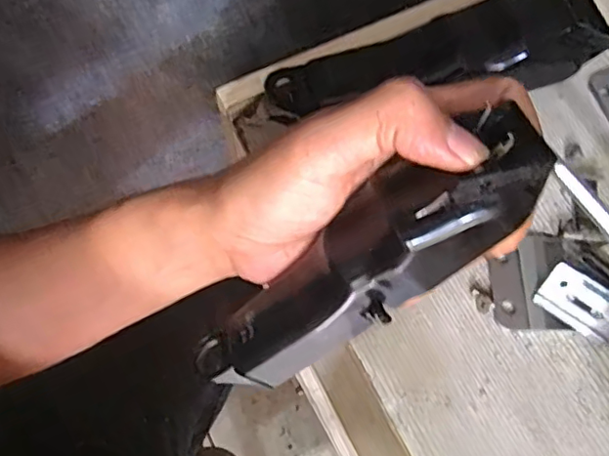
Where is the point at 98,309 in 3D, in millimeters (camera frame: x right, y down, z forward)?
(-108, 42, 296)

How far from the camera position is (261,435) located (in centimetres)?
108.2

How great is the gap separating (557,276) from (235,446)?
940mm

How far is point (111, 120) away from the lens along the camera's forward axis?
48.3 centimetres

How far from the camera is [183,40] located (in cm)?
44.5

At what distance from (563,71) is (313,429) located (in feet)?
3.02

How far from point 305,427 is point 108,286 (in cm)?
87.6

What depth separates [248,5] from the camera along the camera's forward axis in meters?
0.45

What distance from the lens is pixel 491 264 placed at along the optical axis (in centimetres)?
27.4

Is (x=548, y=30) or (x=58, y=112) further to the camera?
(x=58, y=112)

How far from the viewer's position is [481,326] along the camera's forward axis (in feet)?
0.86

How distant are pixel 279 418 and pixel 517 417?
89.8 centimetres

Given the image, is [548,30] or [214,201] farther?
[548,30]

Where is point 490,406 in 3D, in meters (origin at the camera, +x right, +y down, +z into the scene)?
(0.083, 0.080, 0.251)

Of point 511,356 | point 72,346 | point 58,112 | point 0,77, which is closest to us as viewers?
point 511,356

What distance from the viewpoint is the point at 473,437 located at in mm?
247

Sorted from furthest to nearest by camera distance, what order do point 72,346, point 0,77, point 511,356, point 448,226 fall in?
point 0,77 → point 72,346 → point 511,356 → point 448,226

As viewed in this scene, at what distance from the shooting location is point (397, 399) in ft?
0.83

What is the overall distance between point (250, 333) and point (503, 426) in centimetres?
11.9

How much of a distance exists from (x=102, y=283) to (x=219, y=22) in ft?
0.82

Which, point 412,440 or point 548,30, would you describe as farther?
point 548,30

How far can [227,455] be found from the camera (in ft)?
3.22

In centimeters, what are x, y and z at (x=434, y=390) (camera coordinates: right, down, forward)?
(5.9, 7.3, 25.4)
